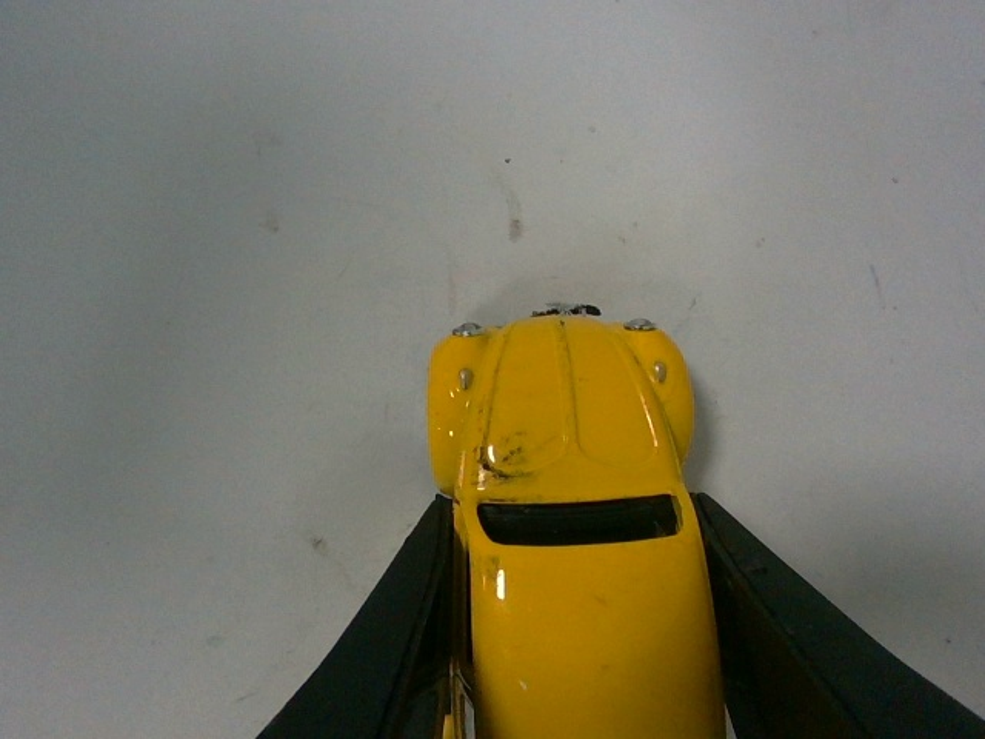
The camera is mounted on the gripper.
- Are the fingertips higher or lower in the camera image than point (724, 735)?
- Higher.
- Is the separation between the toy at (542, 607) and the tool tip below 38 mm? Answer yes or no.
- Yes.
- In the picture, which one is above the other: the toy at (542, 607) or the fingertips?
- The fingertips.
